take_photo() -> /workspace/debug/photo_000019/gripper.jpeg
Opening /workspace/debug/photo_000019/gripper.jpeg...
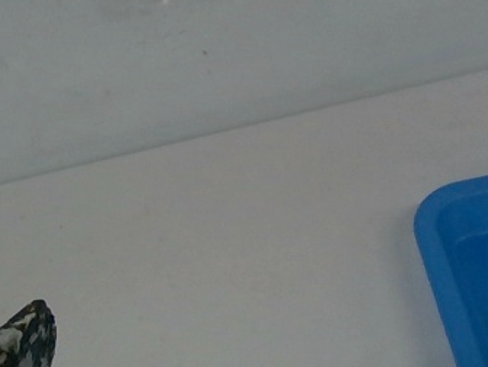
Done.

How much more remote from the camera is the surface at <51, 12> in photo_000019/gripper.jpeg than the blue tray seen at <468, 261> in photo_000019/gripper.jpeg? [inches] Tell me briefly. That's about 5.3in.
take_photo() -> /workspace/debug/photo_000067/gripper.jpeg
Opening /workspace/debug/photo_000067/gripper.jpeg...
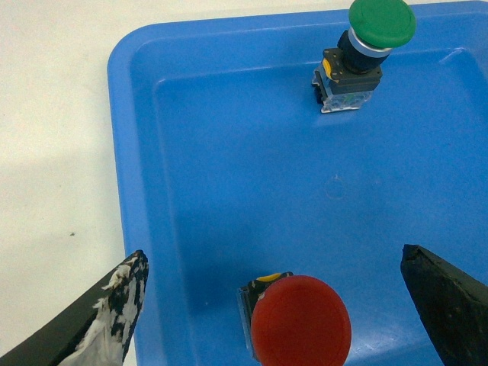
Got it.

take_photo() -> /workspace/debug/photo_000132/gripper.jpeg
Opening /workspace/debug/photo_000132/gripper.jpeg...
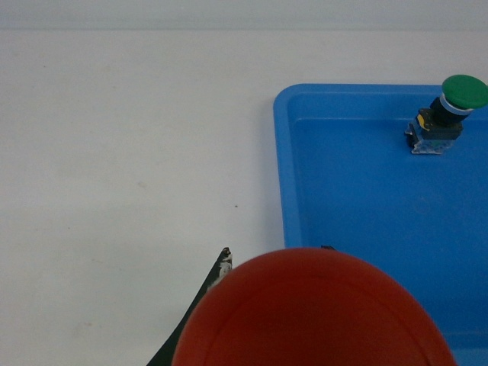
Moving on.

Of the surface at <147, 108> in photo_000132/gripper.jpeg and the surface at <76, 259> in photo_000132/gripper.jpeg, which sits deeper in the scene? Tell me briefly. the surface at <147, 108> in photo_000132/gripper.jpeg
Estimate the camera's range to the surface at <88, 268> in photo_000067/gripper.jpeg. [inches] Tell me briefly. Somewhere near 7.1in.
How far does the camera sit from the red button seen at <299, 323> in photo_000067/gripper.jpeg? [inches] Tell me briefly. About 4.4in.
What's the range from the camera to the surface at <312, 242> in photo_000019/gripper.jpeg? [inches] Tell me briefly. 16.1in.
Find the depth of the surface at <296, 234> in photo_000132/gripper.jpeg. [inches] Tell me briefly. 9.4in, roughly.
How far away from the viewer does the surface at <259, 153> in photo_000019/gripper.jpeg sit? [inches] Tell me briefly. Approximately 19.4in.
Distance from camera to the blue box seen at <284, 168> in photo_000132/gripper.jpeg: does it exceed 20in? No
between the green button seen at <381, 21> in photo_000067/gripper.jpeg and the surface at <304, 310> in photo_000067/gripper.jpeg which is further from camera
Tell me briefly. The green button seen at <381, 21> in photo_000067/gripper.jpeg, by depth.
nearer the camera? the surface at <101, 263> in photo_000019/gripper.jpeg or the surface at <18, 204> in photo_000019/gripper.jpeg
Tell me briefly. The surface at <101, 263> in photo_000019/gripper.jpeg, it seems.
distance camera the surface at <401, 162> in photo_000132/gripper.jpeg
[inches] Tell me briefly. 12.2in from the camera.
